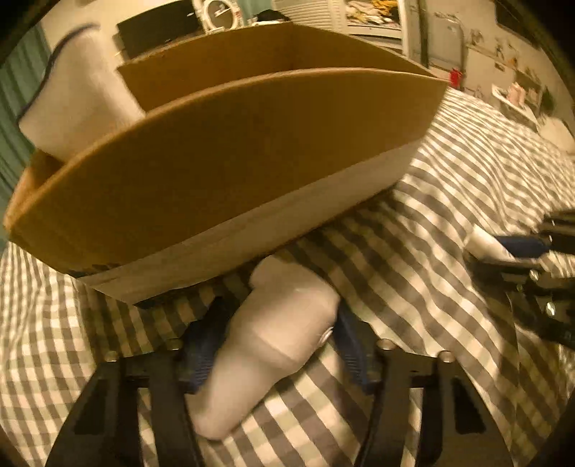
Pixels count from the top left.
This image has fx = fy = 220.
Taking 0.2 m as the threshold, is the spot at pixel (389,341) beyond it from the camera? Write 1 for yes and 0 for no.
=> 0
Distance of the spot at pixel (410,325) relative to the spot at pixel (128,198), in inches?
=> ~5.5 in
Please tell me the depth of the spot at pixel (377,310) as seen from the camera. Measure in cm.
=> ~11.0 cm
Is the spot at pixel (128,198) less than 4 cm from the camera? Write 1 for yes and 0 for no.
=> 0
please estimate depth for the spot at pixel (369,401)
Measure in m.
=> ~0.083 m
